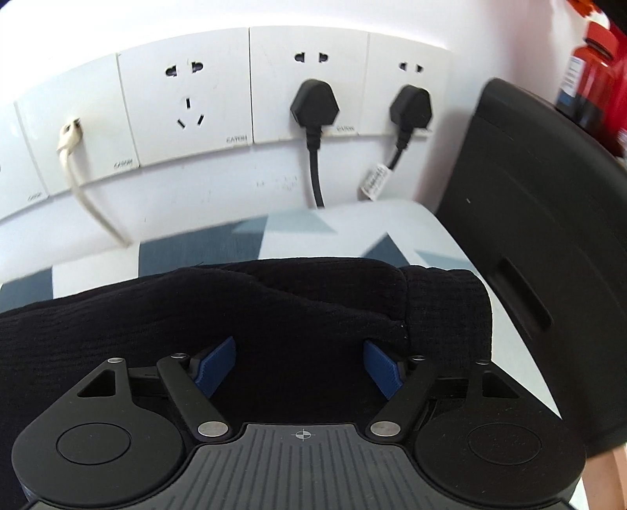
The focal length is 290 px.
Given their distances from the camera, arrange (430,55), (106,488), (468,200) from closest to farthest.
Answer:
1. (106,488)
2. (430,55)
3. (468,200)

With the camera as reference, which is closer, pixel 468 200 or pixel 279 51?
pixel 279 51

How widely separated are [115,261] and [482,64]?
0.434 meters

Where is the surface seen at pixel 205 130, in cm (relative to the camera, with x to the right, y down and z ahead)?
(-7.7, -11.6, 21.2)

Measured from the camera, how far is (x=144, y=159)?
0.211 m

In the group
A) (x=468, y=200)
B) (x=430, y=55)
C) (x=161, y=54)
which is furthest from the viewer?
(x=468, y=200)

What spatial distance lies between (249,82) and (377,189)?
17.7 cm

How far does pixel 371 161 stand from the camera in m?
0.280

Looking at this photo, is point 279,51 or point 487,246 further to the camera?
point 487,246

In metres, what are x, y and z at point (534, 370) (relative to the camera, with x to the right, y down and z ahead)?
(0.200, 0.083, 0.177)

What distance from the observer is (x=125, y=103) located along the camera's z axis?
0.170 meters

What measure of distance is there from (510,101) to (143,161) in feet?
1.079

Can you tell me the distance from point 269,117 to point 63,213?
8.62 inches

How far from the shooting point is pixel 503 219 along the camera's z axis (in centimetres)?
21.5

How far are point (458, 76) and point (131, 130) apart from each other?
318 mm

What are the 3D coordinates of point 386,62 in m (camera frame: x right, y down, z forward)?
(0.077, -0.184, 0.201)

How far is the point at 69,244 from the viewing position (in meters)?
0.239

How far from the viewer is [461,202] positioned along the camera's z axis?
0.262 m

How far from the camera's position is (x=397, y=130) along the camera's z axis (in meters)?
0.255

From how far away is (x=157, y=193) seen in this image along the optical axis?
0.789 feet

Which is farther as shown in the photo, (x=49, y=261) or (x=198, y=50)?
(x=49, y=261)

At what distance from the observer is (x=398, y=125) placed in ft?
0.805

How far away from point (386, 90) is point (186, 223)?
0.230m
